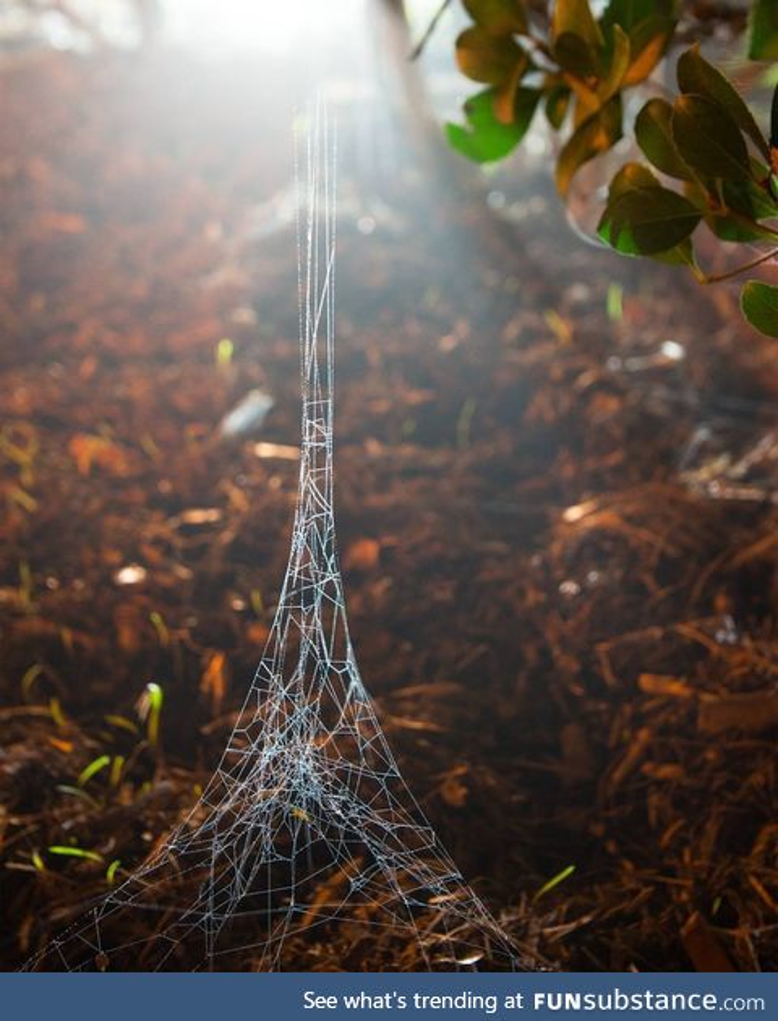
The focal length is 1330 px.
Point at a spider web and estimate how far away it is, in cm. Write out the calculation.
Position in the image: (300, 760)
Edge pixels: (281, 968), (320, 106)
Size in the image = √((320 - 281)² + (968 - 106)²) = 863 px
Actual size ≈ 29.5 cm
Depth = focal length × actual size / size in the image = 1330 × 29.5 / 863 = 45.5 cm
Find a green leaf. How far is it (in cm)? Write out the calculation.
Position in the image: (717, 93)
Edge pixels: (681, 55), (769, 154)
Size in the image = √((769 - 681)² + (154 - 55)²) = 132 px
Actual size ≈ 3.8 cm
Depth = focal length × actual size / size in the image = 1330 × 3.8 / 132 = 38.3 cm
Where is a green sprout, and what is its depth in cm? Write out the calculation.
Position in the image: (151, 710)
Edge pixels: (151, 681), (153, 746)
Size in the image = √((153 - 151)² + (746 - 681)²) = 65 px
Actual size ≈ 2.5 cm
Depth = focal length × actual size / size in the image = 1330 × 2.5 / 65 = 51.2 cm
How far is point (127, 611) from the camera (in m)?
0.559
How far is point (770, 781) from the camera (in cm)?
46.0
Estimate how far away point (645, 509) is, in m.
0.576
